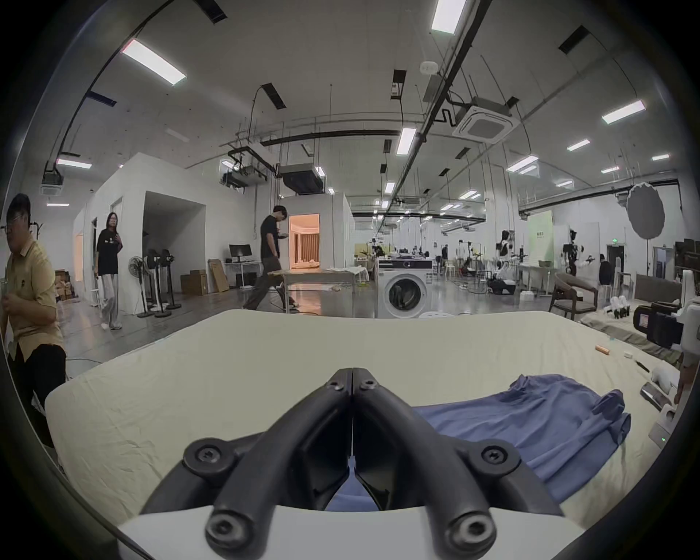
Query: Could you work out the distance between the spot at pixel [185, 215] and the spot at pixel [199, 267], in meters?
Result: 1.532 m
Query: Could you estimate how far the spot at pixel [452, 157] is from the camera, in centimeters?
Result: 694.5 cm
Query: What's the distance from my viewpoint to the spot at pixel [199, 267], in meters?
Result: 4.401 m
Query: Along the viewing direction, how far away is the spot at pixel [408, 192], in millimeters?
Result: 8636 mm
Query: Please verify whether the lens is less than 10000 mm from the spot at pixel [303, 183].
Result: yes
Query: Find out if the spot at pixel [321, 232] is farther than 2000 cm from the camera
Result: no
